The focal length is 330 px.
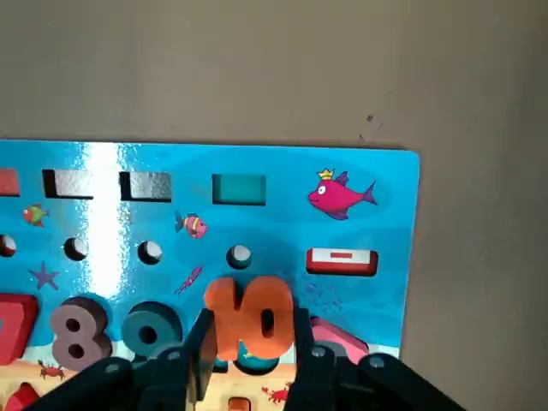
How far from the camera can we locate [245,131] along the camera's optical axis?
0.498ft

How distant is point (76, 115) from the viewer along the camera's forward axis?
156 mm

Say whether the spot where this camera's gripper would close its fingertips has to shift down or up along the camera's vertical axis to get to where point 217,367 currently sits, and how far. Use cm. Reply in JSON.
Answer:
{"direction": "down", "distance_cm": 3.0}

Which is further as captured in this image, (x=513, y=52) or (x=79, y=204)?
(x=79, y=204)

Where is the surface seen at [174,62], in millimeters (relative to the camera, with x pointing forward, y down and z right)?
(148, -65, -45)

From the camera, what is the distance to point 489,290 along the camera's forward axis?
0.159m

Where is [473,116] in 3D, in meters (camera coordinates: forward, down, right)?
(0.144, -0.040, 0.087)

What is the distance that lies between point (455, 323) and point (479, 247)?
40mm

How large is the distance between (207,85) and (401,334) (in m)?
0.151

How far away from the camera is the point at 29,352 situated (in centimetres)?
18.1

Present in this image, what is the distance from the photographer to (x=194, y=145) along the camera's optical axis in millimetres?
151

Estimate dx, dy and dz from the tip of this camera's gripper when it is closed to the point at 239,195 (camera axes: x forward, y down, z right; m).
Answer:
(0.000, -0.060, -0.008)

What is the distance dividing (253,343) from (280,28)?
13.8 cm

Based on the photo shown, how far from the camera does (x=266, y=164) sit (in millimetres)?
150

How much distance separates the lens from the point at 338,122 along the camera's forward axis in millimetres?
148

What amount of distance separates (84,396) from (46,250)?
0.341 feet

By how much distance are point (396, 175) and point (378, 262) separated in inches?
1.63

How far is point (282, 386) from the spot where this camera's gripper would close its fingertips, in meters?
0.046

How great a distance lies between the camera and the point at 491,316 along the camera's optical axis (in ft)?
0.530

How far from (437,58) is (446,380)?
0.517 feet

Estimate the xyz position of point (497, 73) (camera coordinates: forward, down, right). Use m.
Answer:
(0.140, -0.057, 0.095)

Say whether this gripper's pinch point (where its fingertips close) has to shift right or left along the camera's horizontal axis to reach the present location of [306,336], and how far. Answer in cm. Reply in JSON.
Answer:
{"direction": "right", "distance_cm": 2.0}

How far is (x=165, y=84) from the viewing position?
150 mm
